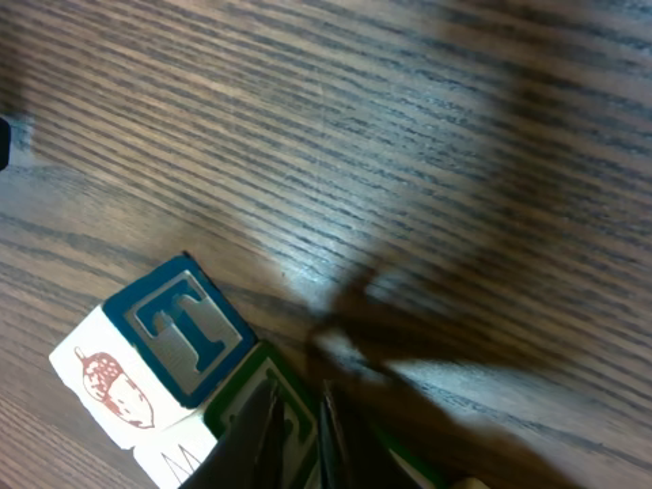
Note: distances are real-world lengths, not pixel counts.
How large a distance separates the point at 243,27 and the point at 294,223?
41mm

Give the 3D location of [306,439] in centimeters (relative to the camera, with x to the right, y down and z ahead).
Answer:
(-0.5, 4.6, 10.3)

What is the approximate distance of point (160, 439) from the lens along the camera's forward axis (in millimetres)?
94

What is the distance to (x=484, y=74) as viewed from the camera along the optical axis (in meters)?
0.075

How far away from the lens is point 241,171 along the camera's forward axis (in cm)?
9.8

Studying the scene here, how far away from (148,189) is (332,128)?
5.2 centimetres

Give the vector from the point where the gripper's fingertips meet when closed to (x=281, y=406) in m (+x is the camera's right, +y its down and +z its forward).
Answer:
(-0.003, 0.001, 0.002)

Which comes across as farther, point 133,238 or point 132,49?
point 133,238

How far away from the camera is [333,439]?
71mm

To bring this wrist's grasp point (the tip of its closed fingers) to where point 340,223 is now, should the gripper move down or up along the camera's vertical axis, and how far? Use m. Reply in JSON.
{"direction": "up", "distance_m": 0.039}

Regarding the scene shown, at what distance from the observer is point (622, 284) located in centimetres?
8.0

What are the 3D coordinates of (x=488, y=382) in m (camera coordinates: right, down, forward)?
(0.035, 0.030, 0.097)

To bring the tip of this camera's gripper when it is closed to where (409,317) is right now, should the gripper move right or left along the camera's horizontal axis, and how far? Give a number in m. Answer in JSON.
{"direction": "right", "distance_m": 0.024}

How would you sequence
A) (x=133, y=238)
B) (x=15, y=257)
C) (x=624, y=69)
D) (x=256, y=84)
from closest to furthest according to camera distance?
(x=624, y=69) → (x=256, y=84) → (x=133, y=238) → (x=15, y=257)

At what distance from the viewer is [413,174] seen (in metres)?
0.085

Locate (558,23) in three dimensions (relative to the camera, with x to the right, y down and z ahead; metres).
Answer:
(0.036, -0.034, 0.069)

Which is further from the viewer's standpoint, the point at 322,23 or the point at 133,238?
the point at 133,238

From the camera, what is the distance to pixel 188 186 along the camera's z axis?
4.11 inches

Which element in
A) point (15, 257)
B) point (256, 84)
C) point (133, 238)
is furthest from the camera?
point (15, 257)

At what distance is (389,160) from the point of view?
8.6 cm

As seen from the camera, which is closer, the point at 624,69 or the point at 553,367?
the point at 624,69

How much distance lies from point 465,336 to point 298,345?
0.040 m

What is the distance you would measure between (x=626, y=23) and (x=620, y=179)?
2.3cm

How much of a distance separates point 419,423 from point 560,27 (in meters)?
0.086

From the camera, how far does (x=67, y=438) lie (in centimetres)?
17.3

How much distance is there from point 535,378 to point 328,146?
0.064 metres

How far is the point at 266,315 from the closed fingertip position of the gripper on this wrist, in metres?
0.025
